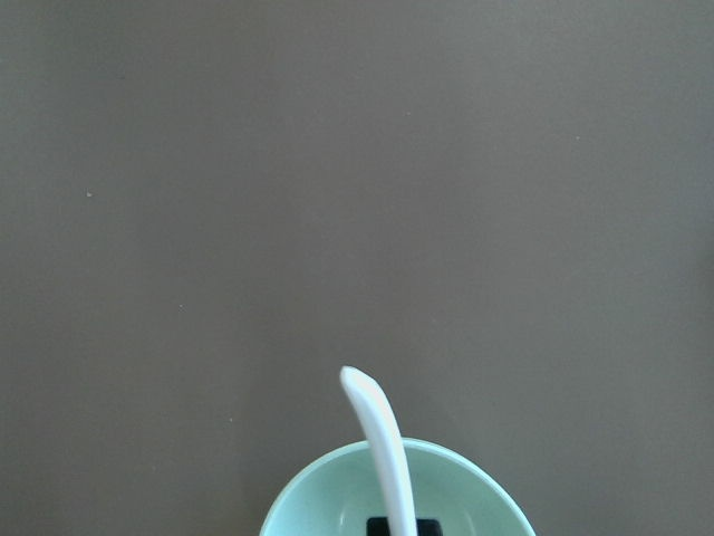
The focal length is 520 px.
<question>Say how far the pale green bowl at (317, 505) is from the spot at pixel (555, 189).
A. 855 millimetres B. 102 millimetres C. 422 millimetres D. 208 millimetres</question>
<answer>D. 208 millimetres</answer>
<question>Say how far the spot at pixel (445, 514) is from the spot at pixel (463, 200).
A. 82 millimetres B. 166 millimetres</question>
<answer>B. 166 millimetres</answer>
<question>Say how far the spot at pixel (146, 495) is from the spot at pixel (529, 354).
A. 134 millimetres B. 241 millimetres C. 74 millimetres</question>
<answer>B. 241 millimetres</answer>
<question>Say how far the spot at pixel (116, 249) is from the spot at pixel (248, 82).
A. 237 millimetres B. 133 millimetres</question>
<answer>B. 133 millimetres</answer>
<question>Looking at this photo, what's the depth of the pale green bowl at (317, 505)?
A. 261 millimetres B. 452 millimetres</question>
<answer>A. 261 millimetres</answer>
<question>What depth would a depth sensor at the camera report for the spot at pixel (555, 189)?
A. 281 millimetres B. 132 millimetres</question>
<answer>A. 281 millimetres</answer>
